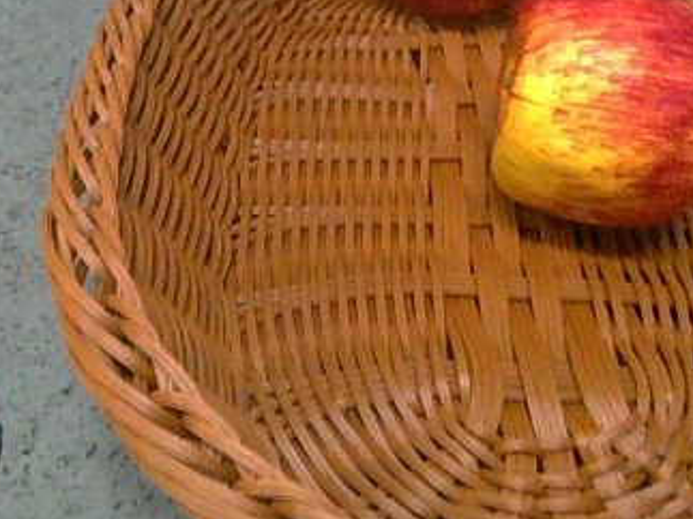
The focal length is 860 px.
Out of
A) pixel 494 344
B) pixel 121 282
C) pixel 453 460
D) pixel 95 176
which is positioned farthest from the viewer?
pixel 494 344

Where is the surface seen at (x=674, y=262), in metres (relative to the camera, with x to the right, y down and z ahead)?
(0.096, 0.000, 0.265)

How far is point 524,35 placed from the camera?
0.769 ft

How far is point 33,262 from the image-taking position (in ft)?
0.827

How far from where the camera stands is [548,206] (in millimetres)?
247

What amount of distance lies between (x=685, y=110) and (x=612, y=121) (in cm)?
1.8

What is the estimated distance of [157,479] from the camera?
5.84 inches

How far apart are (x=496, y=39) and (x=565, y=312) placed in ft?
0.437

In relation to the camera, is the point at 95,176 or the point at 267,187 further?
the point at 267,187

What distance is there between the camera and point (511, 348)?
0.774 ft

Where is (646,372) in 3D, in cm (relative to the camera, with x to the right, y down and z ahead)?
(7.7, 2.9, 23.2)

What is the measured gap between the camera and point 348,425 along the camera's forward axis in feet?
0.698

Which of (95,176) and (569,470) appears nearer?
(95,176)

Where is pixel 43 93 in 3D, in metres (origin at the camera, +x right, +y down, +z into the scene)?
(-0.113, -0.062, 0.308)

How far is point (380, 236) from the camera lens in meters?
0.261

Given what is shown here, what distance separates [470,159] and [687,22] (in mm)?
82

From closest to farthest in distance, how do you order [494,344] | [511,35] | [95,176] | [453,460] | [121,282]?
[121,282] < [95,176] < [453,460] < [494,344] < [511,35]

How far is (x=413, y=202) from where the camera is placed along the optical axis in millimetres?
274

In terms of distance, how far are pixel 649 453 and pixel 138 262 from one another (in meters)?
0.129

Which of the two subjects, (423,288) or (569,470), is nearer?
(569,470)

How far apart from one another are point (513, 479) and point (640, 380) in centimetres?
4.7

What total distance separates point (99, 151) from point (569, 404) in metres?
0.132

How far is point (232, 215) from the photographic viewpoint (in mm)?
257
